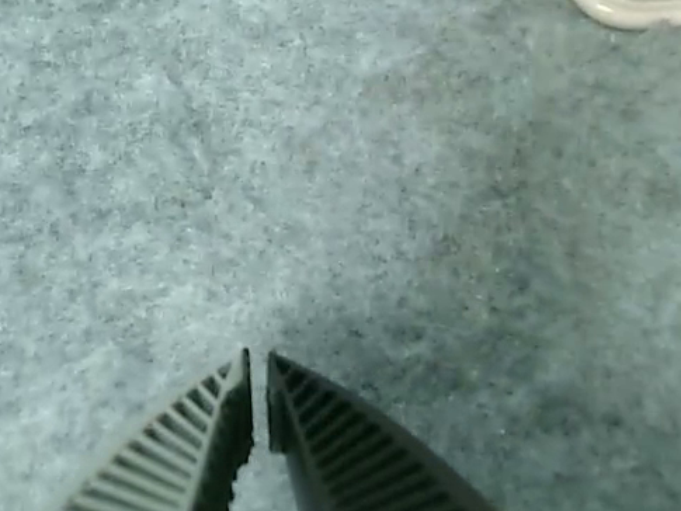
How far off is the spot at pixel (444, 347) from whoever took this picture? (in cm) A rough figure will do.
14 centimeters
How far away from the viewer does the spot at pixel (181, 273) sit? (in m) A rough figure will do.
0.15 meters
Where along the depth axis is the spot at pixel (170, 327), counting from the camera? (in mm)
147 millimeters
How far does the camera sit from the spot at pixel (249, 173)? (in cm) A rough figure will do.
15 centimeters
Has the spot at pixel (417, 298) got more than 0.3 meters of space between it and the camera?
no
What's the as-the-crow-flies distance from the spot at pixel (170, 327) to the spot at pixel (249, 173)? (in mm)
42 millimeters
